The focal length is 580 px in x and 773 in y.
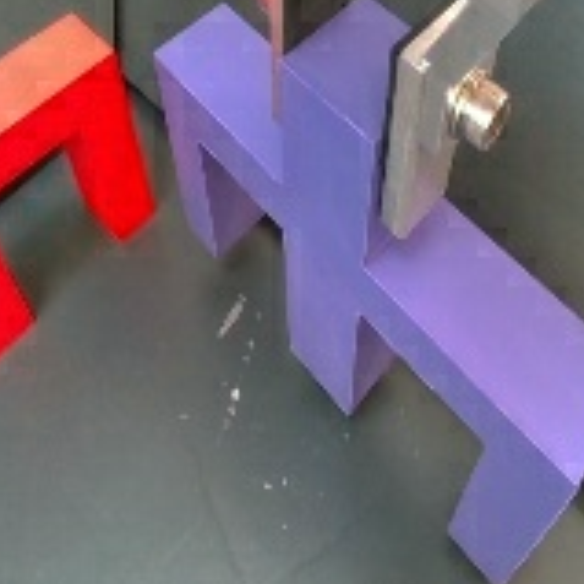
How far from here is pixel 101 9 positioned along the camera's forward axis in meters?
0.305

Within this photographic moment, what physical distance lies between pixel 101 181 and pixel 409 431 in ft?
0.479

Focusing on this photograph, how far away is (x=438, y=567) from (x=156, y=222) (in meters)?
0.164

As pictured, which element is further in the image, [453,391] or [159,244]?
[159,244]

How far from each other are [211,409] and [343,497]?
56 mm

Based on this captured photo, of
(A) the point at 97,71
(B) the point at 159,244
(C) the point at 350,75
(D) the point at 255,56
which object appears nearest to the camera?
(C) the point at 350,75

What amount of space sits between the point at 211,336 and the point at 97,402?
0.047 m

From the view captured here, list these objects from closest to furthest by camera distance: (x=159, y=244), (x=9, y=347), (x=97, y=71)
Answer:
(x=97, y=71)
(x=9, y=347)
(x=159, y=244)

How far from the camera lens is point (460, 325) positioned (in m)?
0.149

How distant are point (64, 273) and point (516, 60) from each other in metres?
0.198

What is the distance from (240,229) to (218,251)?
0.038 ft

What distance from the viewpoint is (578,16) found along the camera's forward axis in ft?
0.622

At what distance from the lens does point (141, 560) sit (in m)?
0.199

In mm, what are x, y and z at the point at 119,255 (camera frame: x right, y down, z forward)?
(-77, -13, 261)

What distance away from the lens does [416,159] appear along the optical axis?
126 mm

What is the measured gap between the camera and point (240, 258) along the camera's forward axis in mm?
256

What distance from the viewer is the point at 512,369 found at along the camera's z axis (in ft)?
0.470

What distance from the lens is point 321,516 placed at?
0.203m

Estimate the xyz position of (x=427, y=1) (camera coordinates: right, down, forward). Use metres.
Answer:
(0.053, -0.085, 0.218)

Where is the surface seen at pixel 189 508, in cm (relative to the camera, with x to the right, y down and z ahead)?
(-3.6, 5.7, 20.6)

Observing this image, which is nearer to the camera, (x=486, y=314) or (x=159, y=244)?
(x=486, y=314)

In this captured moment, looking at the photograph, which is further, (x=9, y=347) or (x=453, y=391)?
(x=9, y=347)

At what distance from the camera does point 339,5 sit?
14.9 cm
